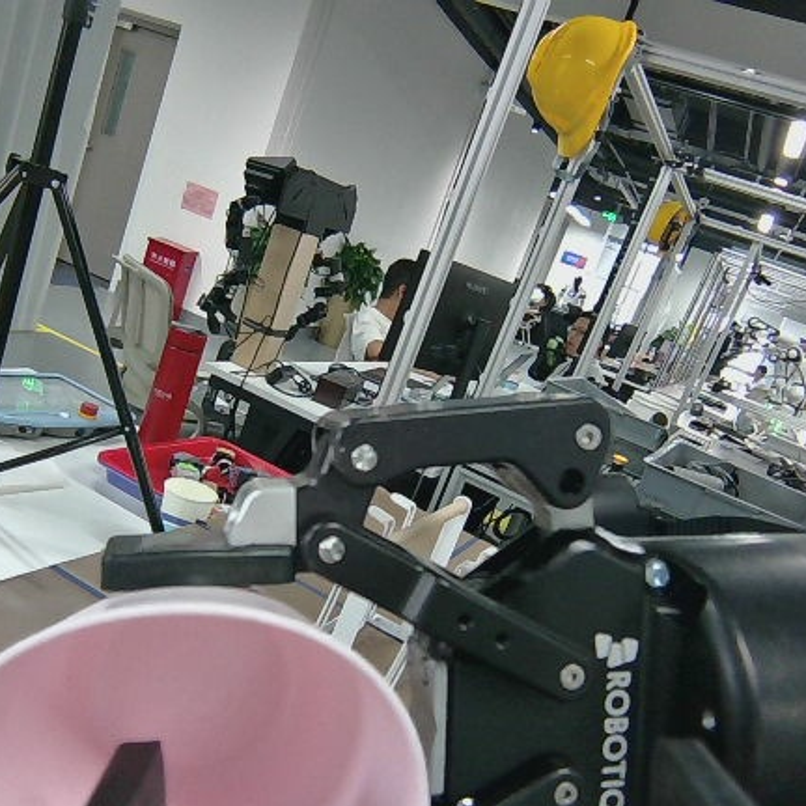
Question: How far must the jaws travel forward to reach the level of the pink cup @ column 295, row 769? [millimetres]
Answer: 15 millimetres

Question: how much do we shift the wrist sideways to center the fingers on the pink cup @ column 295, row 769
[1] right 24 millimetres
[2] left 24 millimetres
Answer: 2

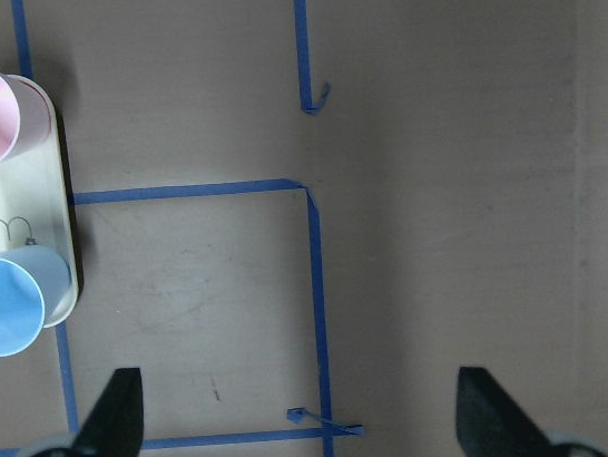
Question: How far must the jaws travel forward to reach the level of the blue cup @ column 0, row 298?
[1] 166 millimetres
[2] 466 millimetres
[3] 278 millimetres
[4] 99 millimetres
Answer: 3

Question: how much do we shift the wrist sideways to center the fingers on the blue cup @ column 0, row 298
[1] left 243 millimetres
[2] right 243 millimetres
Answer: 1

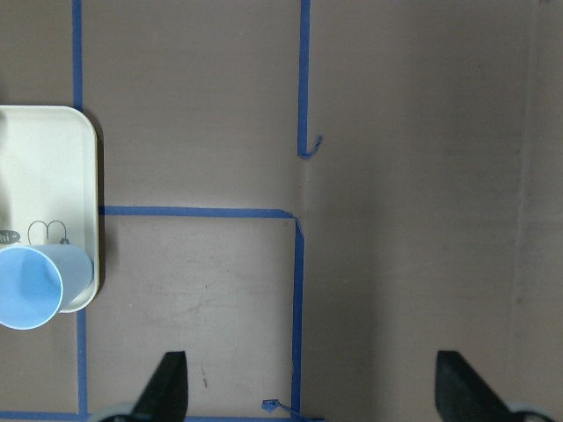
Question: How far must the jaws travel forward to reach the level of the blue cup @ column 41, row 276?
[1] 183 millimetres
[2] 272 millimetres
Answer: 2

Question: how much do we shift the wrist sideways to center the fingers on the blue cup @ column 41, row 276
[1] left 275 millimetres
[2] right 275 millimetres
Answer: 1

